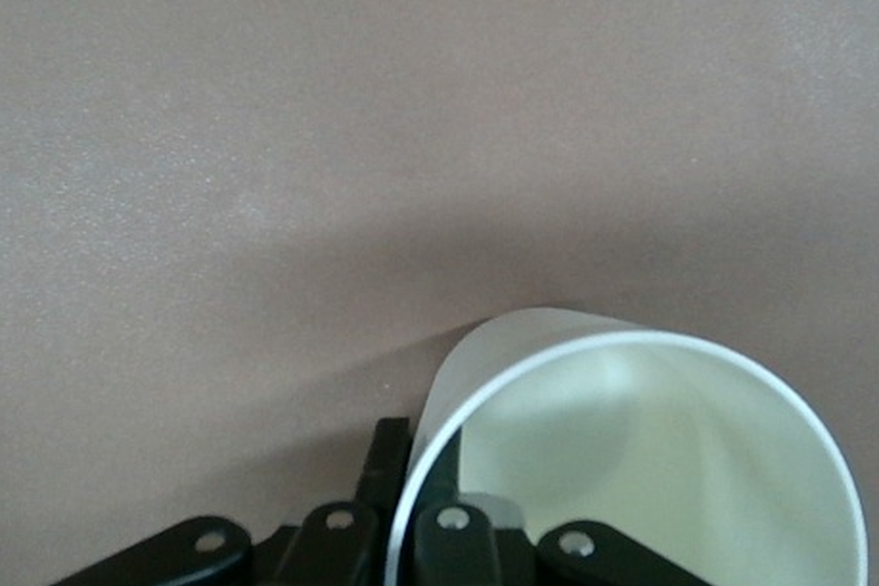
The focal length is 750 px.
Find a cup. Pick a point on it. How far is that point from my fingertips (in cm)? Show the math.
Where the fingertips would meet: pixel (415, 490), depth ≈ 16.4 cm
Cup: pixel (650, 431), depth ≈ 18.9 cm
Ahead = object depth - fingertip depth = 18.9 - 16.4 = 2.5 cm
Right of the fingertips ≈ 5.8 cm
Down from the fingertips ≈ -0.5 cm
Total distance = √(ahead² + right² + down²) = √(2.5² + 5.8² + (-0.5)²) = 6.3 cm
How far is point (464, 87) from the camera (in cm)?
19.9
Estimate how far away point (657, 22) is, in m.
0.206
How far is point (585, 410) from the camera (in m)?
0.193
